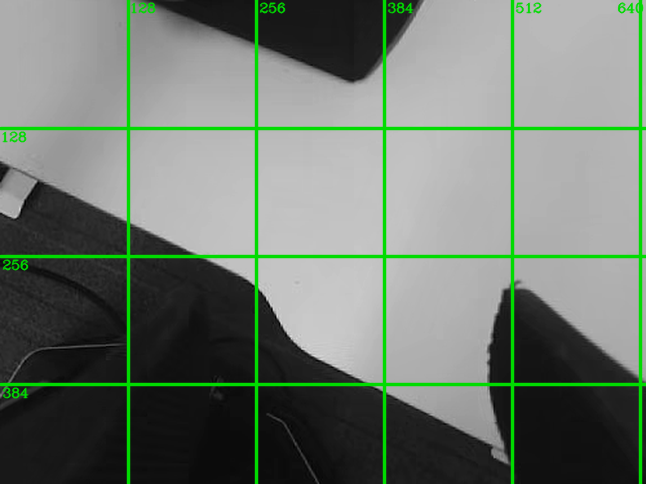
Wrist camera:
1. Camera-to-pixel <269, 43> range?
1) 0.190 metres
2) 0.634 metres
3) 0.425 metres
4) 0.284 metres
3
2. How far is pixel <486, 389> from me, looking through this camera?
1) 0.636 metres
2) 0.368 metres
2
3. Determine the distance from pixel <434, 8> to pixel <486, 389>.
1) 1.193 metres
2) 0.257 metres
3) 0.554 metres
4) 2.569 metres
2
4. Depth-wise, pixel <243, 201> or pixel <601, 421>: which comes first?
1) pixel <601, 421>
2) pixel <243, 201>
1
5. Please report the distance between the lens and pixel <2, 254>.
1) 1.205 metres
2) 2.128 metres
1
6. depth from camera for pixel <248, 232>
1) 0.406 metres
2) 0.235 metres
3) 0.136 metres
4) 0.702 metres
1
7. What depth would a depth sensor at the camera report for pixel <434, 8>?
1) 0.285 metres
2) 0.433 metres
2
